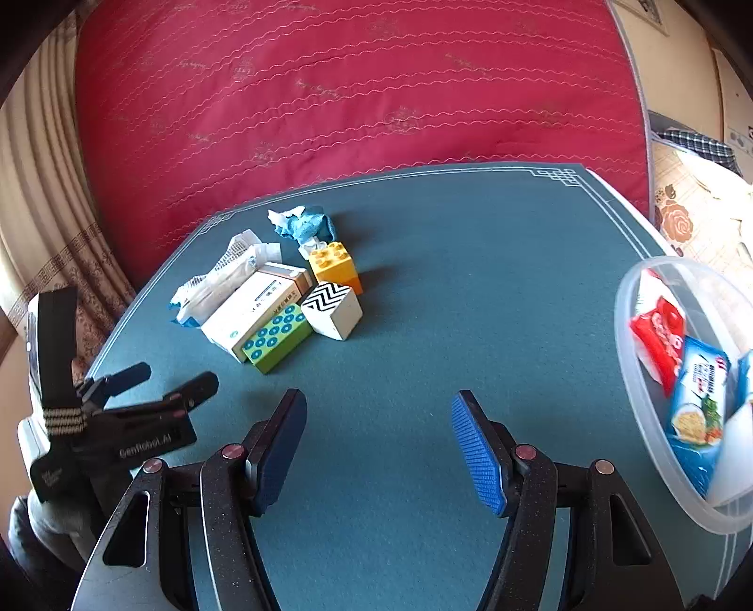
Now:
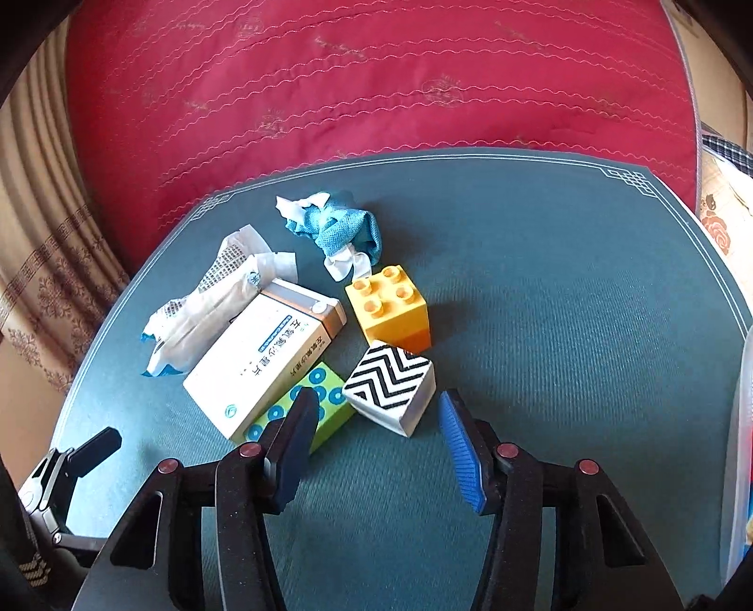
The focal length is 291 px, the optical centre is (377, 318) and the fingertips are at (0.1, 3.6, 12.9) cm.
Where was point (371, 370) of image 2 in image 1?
[317, 295]
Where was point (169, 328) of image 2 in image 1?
[193, 292]
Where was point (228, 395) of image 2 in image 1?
[233, 326]
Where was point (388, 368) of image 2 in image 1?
[327, 293]
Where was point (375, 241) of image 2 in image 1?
[331, 234]
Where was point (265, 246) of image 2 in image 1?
[260, 242]
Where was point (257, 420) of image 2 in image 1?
[251, 337]
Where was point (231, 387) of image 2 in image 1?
[235, 322]
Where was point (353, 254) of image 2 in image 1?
[317, 242]
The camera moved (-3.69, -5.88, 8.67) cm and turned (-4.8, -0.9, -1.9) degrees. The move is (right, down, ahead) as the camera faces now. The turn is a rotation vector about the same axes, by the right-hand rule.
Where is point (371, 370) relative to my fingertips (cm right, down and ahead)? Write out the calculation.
Match in image 1: (317, 295)
Lens distortion: small
With the camera's turn undone = (317, 295) rotated by (4.8, 0.9, 1.9) degrees = (322, 268)
Shift in y = 268 - 370 = -102 px
Pixels from centre = 268 - 318 = -50 px
Depth = (focal length * move down - pixels from centre * move ahead) / shift = (291 * (-5.88) - (-50) * 8.67) / (-102) = (-1711.08 - (-433.5)) / (-102) = -1277.58 / (-102) = 12.5 cm
Right of the camera = (x - centre x) * depth / focal length = (371 - 377) * 12.5 / 291 = -0.3 cm
Down from the camera = (y - centre y) * depth / focal length = (370 - 318) * 12.5 / 291 = 2.2 cm
Offset = (right, down, depth) - fingertips = (-0.3, 2.2, 12.5) - (0.1, 3.6, 12.9) = (-0.4, -1.4, -0.4) cm
Between the fingers? maybe
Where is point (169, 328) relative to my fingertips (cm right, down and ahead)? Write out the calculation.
Match in image 1: (193, 292)
Lens distortion: too large to triangulate
Depth: about 15.8 cm
Right of the camera: about -13.9 cm
Down from the camera: about 0.6 cm
Offset = (right, down, depth) - fingertips = (-13.9, 0.6, 15.8) - (0.1, 3.6, 12.9) = (-14.0, -3.0, 2.9) cm
Between the fingers? no
